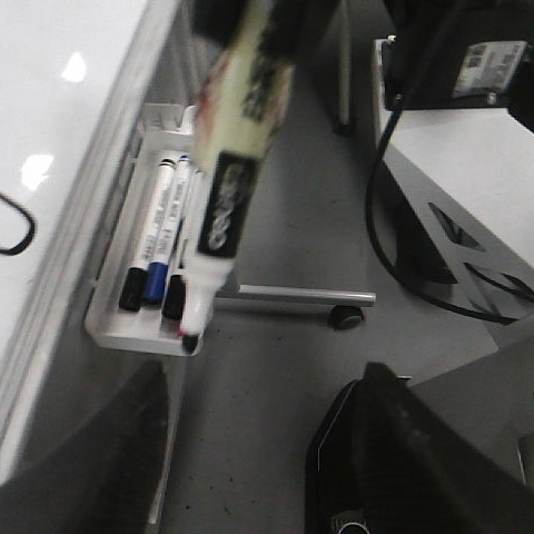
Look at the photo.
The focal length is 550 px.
From the fingertips, the distance to the pen tray located at (129, 335) comes to 31.0 centimeters.
